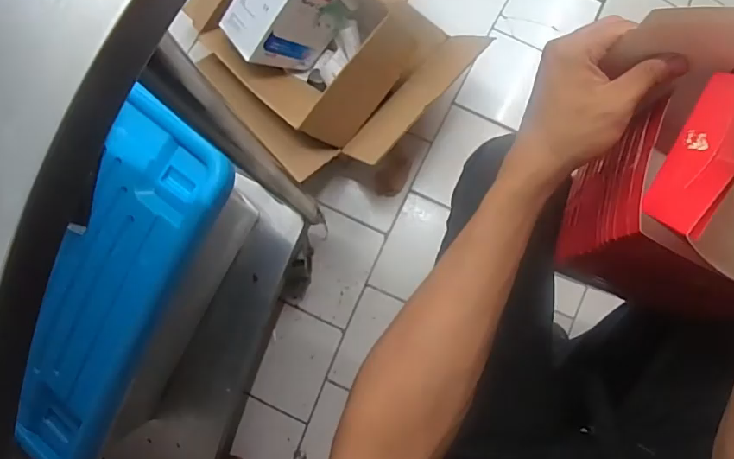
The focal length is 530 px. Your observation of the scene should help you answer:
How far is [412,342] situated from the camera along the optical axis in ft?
1.069

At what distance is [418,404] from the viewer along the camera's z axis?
1.047ft

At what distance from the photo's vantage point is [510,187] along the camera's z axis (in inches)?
12.77

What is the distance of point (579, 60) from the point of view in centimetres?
31.0

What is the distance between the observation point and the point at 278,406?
0.949 metres

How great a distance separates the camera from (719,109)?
277 millimetres

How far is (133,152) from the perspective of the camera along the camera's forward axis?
0.659 metres
